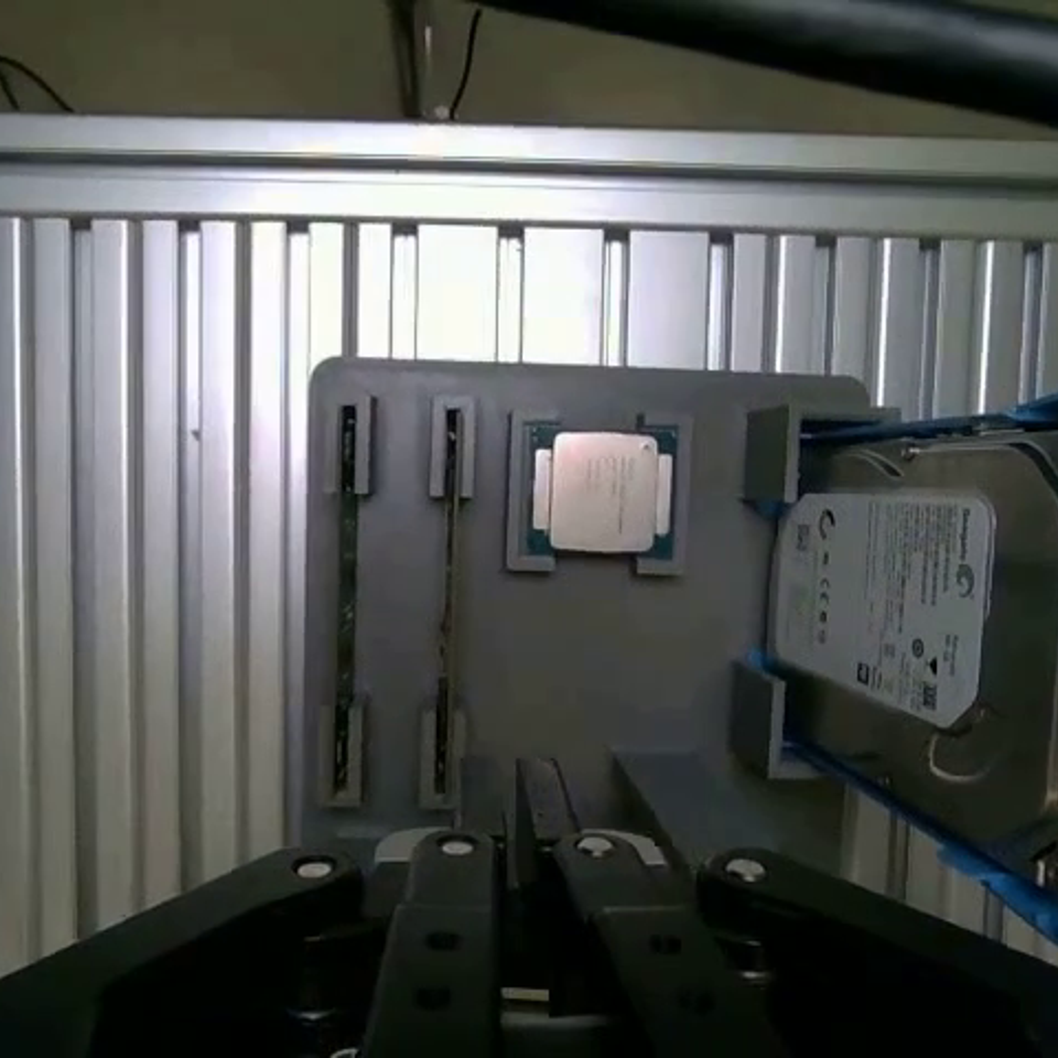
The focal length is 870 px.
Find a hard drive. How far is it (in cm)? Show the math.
Pixel: (920, 631)
Endpoints: (958, 433), (958, 840)
Size in pixels = 840 - 433 = 407 px
Physical size ≈ 10.1 cm
Distance from the camera = focal length · physical size / size in pixels = 870 · 10.1 / 407 = 21.6 cm
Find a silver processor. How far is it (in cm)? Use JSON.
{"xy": [600, 492], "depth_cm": 30.8}
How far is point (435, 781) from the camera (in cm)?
30.9
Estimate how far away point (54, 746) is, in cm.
33.2
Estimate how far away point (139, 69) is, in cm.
117.0
